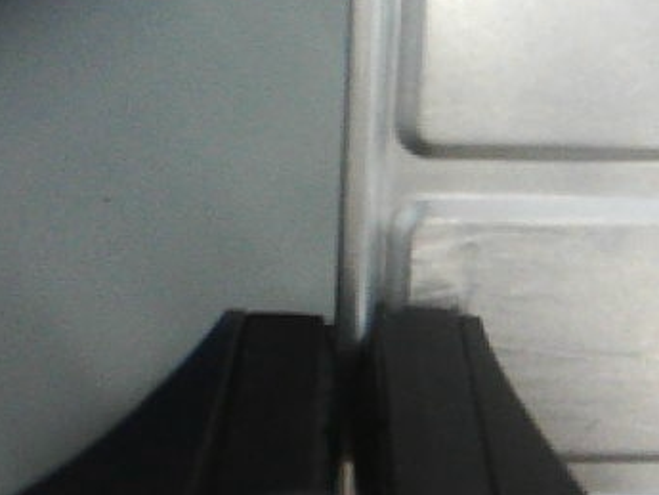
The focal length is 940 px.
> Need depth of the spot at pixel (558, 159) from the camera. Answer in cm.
13.3 cm.
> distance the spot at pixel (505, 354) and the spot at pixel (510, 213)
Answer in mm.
20 mm.
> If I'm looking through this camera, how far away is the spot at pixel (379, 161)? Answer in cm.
11.7 cm.
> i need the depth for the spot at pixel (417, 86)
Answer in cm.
11.9 cm.
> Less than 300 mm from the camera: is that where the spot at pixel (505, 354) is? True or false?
True.
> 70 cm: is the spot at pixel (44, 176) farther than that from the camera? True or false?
True.
